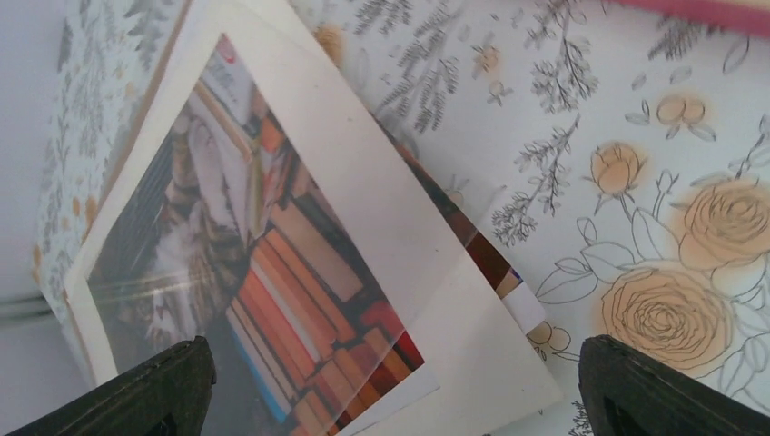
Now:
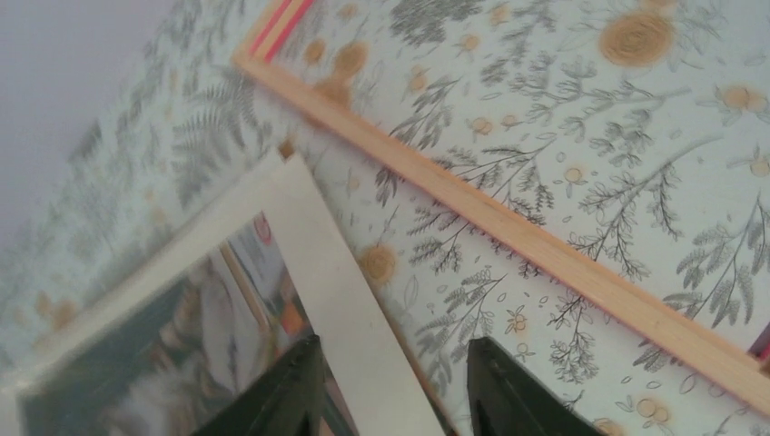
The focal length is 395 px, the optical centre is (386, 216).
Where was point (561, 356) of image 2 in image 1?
[546, 80]
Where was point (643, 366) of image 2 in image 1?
[660, 52]
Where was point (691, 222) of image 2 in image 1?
out of view
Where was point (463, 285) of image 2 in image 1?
[417, 37]
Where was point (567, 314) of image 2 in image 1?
[550, 23]
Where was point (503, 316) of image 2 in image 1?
[469, 57]
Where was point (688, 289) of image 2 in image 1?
out of view
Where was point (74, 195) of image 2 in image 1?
[70, 102]
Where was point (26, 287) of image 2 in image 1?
[66, 197]
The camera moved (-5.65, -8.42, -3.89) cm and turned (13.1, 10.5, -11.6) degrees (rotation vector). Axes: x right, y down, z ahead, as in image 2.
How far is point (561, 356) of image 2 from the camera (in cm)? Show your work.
Match in image 1: (546, 80)
Lens distortion: small
Corrected for the turn = (546, 80) rotated by (-13.1, -10.5, 11.6) degrees = (475, 204)
Shift in y = 204 - 356 = -152 px
Pixels from centre = 204 - 216 = -12 px
Depth = (focal length × move down - pixels from centre × move ahead) / shift = (395 × (-8.42) - (-12) × (-3.89)) / (-152) = (-3325.9 - 46.68) / (-152) = -3372.58 / (-152) = 22.2 cm
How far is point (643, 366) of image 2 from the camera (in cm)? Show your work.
Match in image 1: (660, 52)
Lens distortion: small
Corrected for the turn = (660, 52) rotated by (-13.1, -10.5, 11.6) degrees = (569, 203)
Shift in y = 203 - 366 = -163 px
Pixels from centre = 203 - 216 = -13 px
Depth = (focal length × move down - pixels from centre × move ahead) / shift = (395 × (-8.42) - (-13) × (-3.89)) / (-163) = (-3325.9 - 50.57) / (-163) = -3376.47 / (-163) = 20.7 cm
